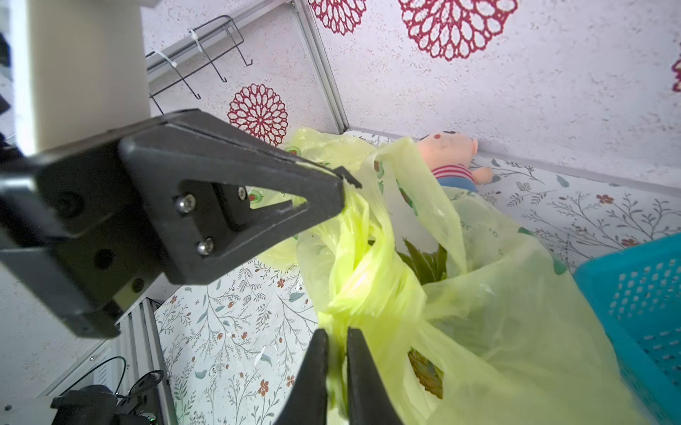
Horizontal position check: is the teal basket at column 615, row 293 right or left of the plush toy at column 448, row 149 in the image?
right
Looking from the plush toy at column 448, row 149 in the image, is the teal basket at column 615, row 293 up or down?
down
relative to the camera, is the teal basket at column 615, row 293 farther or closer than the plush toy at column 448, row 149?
closer
